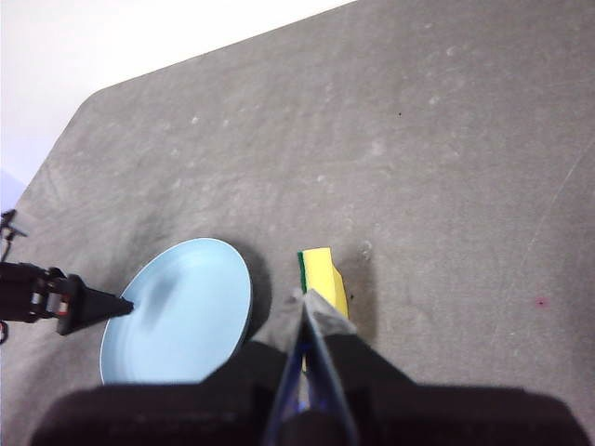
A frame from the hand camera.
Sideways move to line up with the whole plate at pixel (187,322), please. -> Left 13.1 centimeters
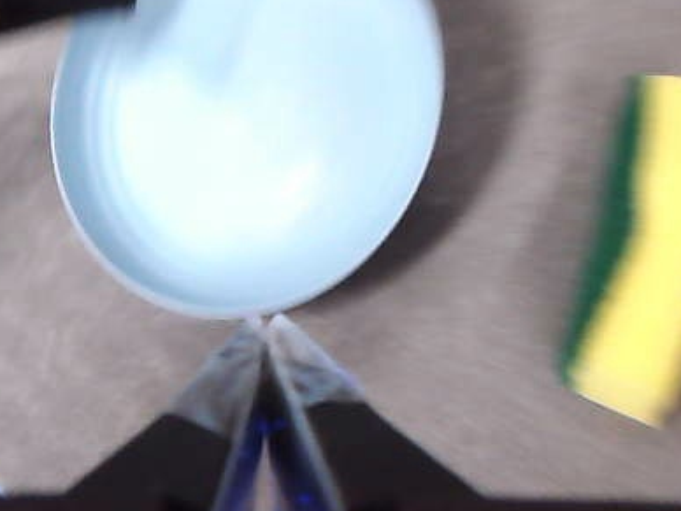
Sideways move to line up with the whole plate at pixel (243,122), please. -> Left 1.1 centimeters
